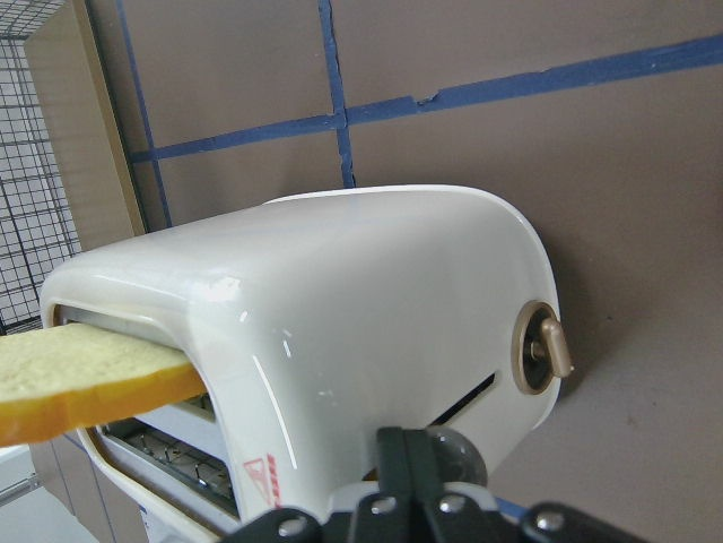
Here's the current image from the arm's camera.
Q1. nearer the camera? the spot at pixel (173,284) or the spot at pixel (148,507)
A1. the spot at pixel (173,284)

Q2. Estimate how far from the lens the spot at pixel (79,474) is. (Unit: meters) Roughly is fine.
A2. approx. 1.02 m

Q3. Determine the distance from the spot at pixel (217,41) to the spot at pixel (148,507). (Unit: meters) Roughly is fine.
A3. approx. 0.30 m

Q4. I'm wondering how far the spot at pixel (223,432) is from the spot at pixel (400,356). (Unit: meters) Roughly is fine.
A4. approx. 0.06 m

